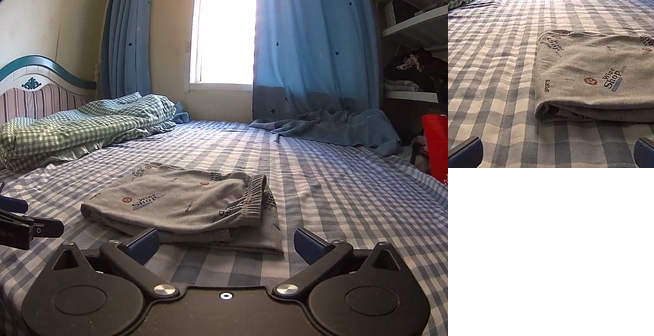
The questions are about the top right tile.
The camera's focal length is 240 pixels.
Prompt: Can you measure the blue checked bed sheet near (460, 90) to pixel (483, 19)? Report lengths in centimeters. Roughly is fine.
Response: 36

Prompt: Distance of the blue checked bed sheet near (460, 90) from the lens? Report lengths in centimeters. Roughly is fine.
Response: 31

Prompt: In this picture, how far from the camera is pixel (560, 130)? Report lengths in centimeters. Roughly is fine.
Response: 24

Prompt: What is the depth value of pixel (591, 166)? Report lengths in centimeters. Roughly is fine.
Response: 20

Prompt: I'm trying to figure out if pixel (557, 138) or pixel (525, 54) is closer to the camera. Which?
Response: pixel (557, 138)

